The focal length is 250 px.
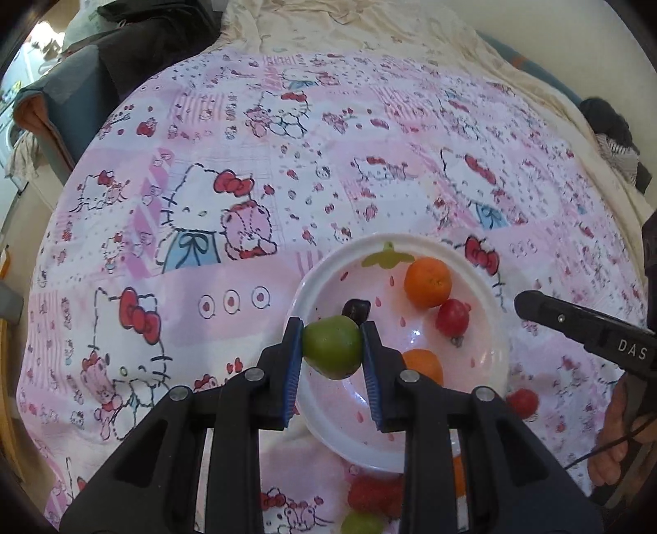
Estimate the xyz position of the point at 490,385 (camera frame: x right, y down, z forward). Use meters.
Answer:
(0.141, 0.108, 0.172)

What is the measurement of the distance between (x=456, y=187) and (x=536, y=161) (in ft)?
1.005

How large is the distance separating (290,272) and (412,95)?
41.1cm

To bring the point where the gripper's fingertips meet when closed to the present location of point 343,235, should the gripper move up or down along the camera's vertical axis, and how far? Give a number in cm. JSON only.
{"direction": "up", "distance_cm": 6.0}

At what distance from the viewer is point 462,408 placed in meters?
0.063

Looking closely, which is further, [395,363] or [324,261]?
[324,261]

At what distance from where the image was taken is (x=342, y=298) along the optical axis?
205 mm

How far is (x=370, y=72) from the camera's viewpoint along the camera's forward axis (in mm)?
425

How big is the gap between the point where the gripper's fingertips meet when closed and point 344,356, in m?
0.027

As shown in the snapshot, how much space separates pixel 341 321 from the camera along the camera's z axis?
0.377 ft

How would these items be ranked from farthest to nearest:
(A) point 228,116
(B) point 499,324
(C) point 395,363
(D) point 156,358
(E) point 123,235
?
(A) point 228,116 > (B) point 499,324 > (E) point 123,235 > (D) point 156,358 > (C) point 395,363

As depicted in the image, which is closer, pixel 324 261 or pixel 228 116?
pixel 324 261

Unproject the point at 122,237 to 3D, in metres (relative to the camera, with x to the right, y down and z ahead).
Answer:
(-0.186, -0.024, 0.169)

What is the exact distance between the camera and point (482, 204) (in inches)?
10.57

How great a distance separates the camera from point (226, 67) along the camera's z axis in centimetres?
36.7

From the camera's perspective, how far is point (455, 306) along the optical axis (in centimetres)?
19.6

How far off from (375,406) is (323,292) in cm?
12.8

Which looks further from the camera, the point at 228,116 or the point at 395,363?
the point at 228,116

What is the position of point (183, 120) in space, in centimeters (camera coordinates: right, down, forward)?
(-19.5, -19.0, 25.4)

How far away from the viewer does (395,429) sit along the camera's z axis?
0.211 feet

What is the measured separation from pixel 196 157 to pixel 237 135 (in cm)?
6.0

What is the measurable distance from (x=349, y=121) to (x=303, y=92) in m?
0.107

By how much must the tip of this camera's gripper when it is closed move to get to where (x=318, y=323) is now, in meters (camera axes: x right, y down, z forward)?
(-0.005, -0.007, -0.015)

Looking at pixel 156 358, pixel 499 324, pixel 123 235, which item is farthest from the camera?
pixel 499 324

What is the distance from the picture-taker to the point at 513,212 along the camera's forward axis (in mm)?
269

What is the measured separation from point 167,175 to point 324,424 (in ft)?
0.894

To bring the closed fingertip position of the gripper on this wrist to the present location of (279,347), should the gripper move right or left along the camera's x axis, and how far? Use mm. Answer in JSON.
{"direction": "left", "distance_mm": 20}
